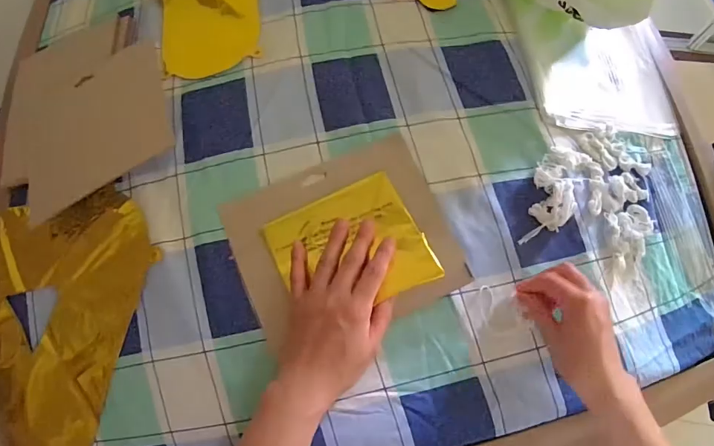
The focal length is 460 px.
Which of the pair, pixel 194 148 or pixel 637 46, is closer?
pixel 194 148

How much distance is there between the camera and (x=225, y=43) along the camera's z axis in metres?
0.478

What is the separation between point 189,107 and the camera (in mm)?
461

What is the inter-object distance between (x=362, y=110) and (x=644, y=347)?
0.378m

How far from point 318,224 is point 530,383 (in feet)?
0.802

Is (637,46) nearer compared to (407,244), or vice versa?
(407,244)

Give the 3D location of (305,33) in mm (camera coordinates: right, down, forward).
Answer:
(-62, -216, 488)

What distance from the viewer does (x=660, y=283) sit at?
41.4 cm

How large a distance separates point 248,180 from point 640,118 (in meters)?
0.461

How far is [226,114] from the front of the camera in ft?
1.501

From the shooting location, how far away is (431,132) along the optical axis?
1.487 feet

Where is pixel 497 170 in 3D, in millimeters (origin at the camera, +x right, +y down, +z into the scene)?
(139, -55, 443)

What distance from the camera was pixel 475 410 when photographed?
37.1cm

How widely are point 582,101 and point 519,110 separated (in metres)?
0.087

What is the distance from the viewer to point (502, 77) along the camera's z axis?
47.4 centimetres

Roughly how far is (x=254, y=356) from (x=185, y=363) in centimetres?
6.7

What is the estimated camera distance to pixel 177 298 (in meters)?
0.398

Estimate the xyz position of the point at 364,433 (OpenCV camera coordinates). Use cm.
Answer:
(0.3, 18.0, 36.4)

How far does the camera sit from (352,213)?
1.372ft

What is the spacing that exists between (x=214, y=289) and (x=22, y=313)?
23.7cm
